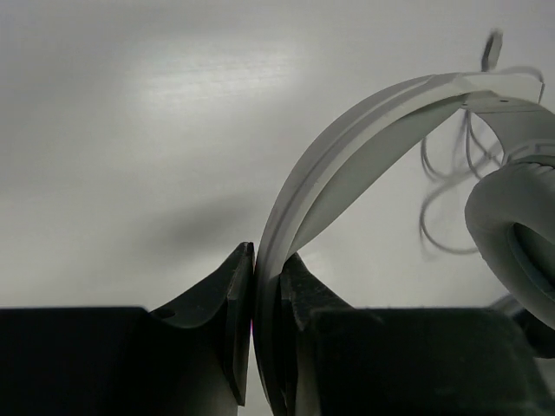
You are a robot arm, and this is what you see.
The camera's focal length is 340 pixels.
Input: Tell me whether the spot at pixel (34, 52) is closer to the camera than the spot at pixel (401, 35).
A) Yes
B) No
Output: A
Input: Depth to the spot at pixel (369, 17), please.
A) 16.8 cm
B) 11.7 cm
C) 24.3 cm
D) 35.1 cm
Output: D
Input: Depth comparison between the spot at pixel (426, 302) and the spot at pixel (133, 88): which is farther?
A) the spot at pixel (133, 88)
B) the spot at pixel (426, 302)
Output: B
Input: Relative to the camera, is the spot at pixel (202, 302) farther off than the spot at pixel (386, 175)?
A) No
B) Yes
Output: A
